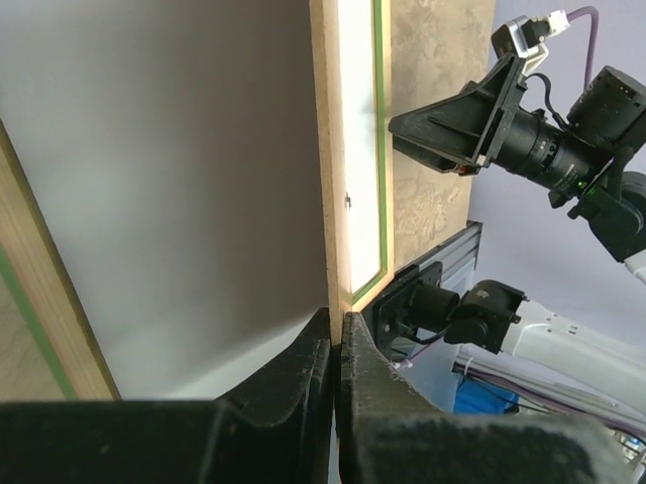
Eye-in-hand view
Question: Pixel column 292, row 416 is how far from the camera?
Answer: 6.1 cm

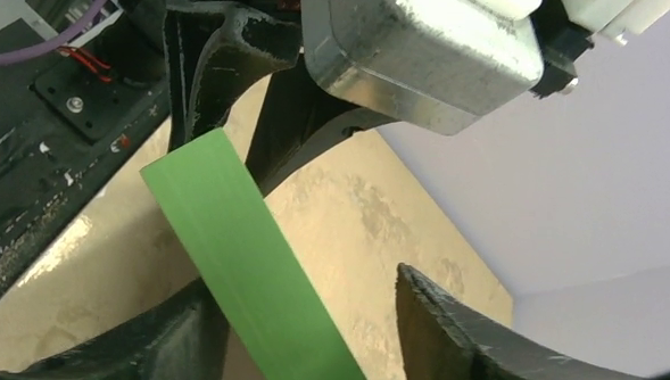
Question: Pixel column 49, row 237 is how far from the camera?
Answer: 38.1 cm

